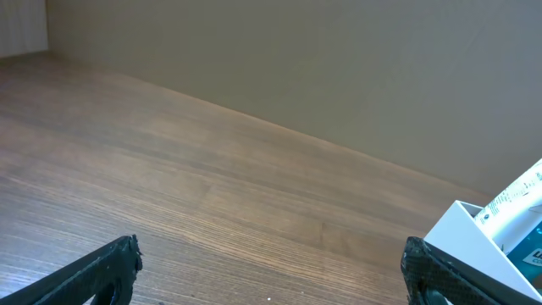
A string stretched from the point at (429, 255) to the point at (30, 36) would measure 0.78 meters.
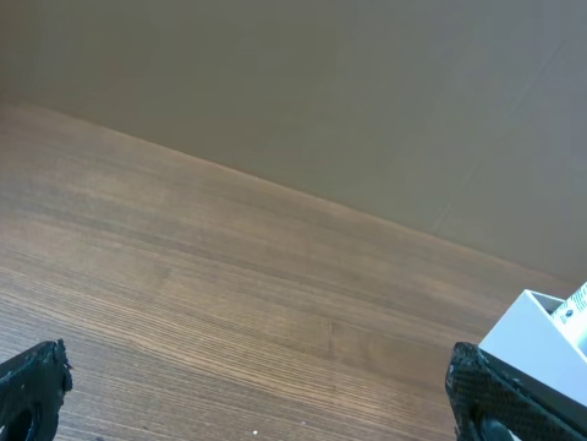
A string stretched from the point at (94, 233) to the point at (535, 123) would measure 0.59 meters.
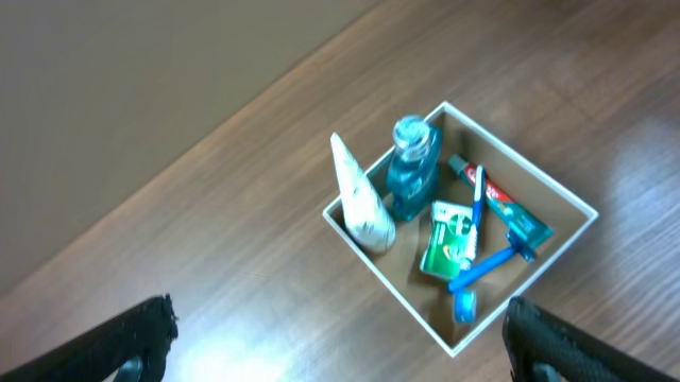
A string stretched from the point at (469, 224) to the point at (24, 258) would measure 0.69 meters.
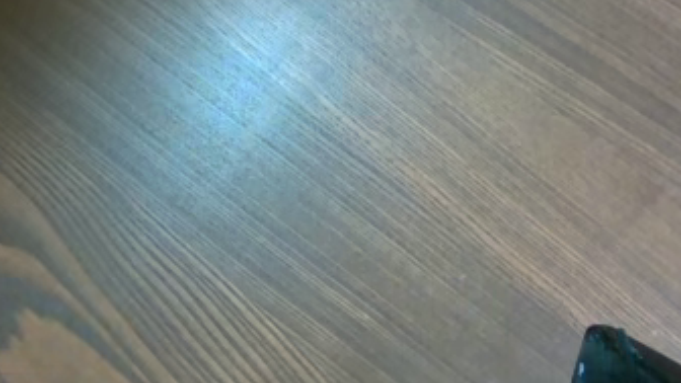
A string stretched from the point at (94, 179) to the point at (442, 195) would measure 0.23 meters.
